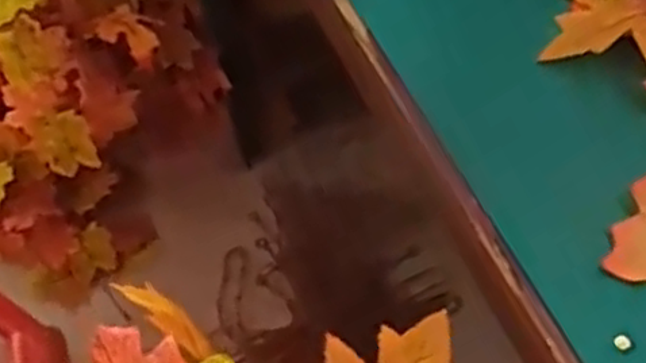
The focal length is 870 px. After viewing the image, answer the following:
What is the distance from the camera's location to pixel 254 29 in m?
1.17

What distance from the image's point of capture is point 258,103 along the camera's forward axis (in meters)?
1.30

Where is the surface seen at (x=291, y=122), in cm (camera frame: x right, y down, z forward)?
(-4.8, -9.1, 133.5)

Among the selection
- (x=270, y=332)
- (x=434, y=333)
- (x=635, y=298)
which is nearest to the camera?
(x=635, y=298)

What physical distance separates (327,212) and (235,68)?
24.1 cm

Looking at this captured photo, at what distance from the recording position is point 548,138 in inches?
16.97

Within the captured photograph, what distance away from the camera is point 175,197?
1.33m

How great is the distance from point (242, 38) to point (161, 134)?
0.26 meters

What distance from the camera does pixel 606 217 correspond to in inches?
15.58

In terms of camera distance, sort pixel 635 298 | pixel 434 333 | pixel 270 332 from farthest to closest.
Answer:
pixel 270 332 → pixel 434 333 → pixel 635 298

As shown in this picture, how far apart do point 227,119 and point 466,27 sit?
878mm

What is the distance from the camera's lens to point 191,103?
133.8cm

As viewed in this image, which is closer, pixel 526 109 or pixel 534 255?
pixel 534 255

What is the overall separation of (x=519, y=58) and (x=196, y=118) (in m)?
0.94

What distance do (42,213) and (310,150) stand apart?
1.254ft

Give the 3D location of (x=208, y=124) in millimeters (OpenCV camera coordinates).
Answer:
(-175, -87, 1345)

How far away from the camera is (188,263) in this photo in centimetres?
127.3

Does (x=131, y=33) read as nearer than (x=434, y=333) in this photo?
No

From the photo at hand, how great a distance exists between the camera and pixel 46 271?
1.25 metres

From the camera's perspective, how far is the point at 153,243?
4.177 feet

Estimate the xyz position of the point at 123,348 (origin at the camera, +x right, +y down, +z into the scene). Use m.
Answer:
(-0.103, 0.086, 0.453)

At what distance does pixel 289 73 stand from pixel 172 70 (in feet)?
0.57

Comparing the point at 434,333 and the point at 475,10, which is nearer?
the point at 434,333
